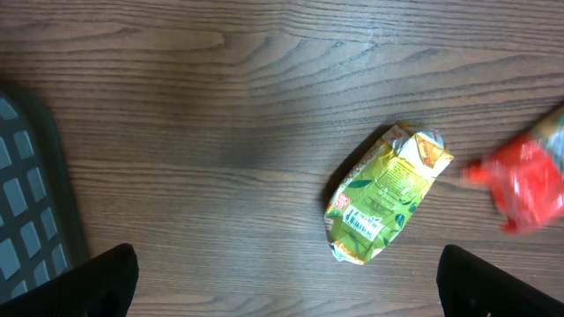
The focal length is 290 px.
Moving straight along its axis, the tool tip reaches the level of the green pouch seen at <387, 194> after 14 centimeters.
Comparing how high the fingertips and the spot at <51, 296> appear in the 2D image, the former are higher.
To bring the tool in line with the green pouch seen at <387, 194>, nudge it right.
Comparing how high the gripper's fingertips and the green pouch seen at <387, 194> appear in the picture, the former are lower.
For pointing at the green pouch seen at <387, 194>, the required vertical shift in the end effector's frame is down.
